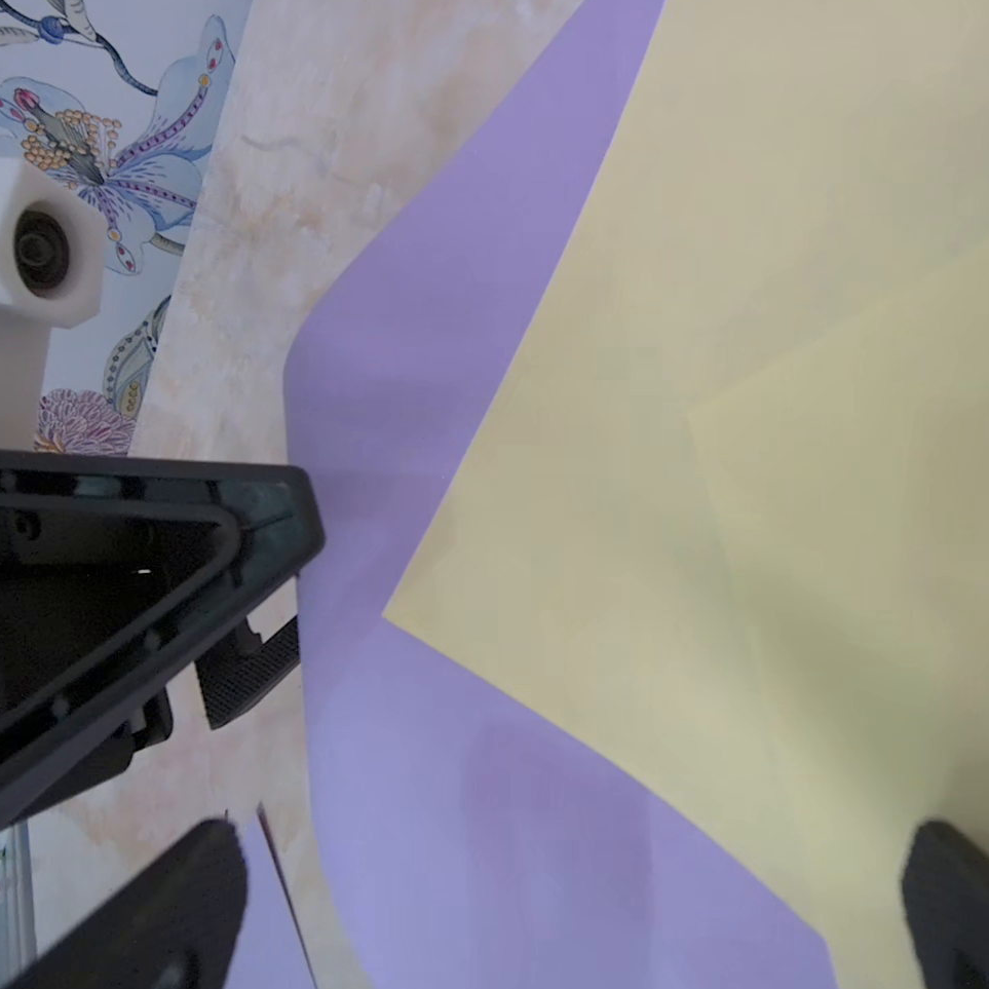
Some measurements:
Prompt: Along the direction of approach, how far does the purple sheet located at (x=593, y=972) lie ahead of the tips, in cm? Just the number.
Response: 1.7

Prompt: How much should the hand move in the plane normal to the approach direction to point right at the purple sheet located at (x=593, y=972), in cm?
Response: right by 0.3; down by 5.0

